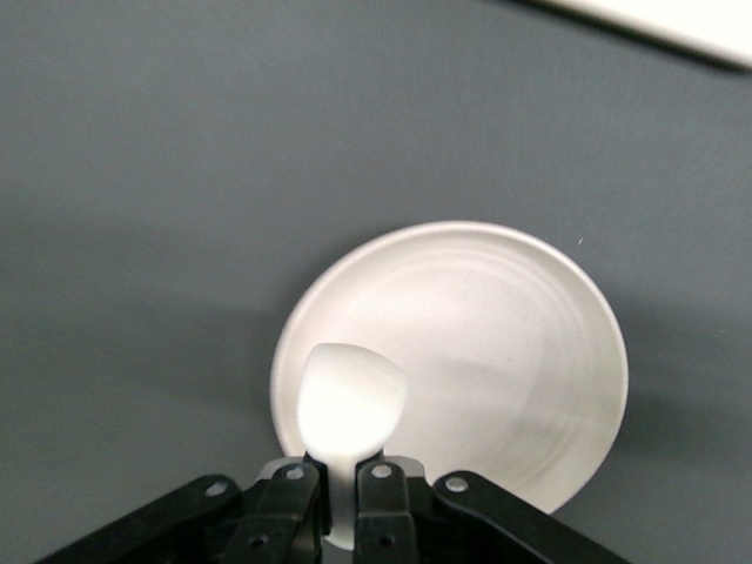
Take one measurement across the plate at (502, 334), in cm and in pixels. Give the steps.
True size: about 20.1 cm
Opposite edges: (289, 317), (626, 391)
Size in pixels = sqrt((626 - 289)^2 + (391 - 317)^2) = 345 px
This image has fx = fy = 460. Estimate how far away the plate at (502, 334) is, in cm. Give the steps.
Distance from the camera = focal length * true size / size in pixels = 460 * 20.1 / 345 = 26.8 cm
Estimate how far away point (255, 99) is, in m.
0.245
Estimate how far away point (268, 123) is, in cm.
24.9
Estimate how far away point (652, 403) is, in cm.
29.4
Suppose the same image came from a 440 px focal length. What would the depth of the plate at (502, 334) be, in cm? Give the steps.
Distance from the camera = focal length * true size / size in pixels = 440 * 20.1 / 345 = 25.6 cm
